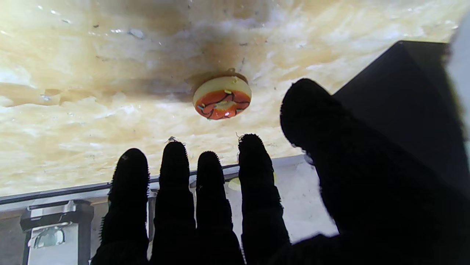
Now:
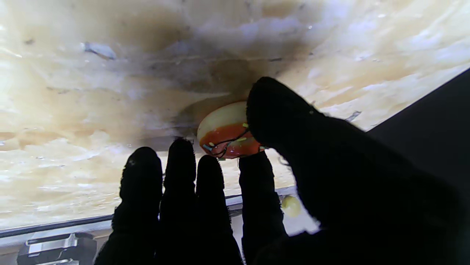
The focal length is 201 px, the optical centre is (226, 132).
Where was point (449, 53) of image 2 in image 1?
[360, 44]
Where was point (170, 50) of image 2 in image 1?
[178, 35]
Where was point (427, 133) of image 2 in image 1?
[355, 103]
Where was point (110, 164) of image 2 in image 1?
[120, 124]
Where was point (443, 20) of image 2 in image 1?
[347, 23]
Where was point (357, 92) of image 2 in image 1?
[304, 70]
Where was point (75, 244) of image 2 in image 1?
[73, 209]
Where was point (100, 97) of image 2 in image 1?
[128, 65]
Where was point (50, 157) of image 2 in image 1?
[77, 114]
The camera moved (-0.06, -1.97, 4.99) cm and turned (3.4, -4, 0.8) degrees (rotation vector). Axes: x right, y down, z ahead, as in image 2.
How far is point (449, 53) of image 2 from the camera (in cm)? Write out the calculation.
Same point in image 1: (360, 44)
Lens distortion: too large to triangulate
Estimated depth ≈ 10.0 cm
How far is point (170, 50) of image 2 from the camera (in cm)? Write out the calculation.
Same point in image 1: (178, 35)
Lens distortion: small
Corrected for the turn = (178, 35) rotated by (-3.4, 4, -0.8) degrees = (192, 51)
Disparity in x = 192 - 170 = 22 px
Pixels from centre = 192 - 226 = -34 px
Depth = (focal length × move right - pixels from centre × move ahead) / disparity = (201 × (-0.06) - (-34) × 4.99) / 22 = (-12.06 - (-169.66)) / 22 = 157.6 / 22 = 7.2 cm
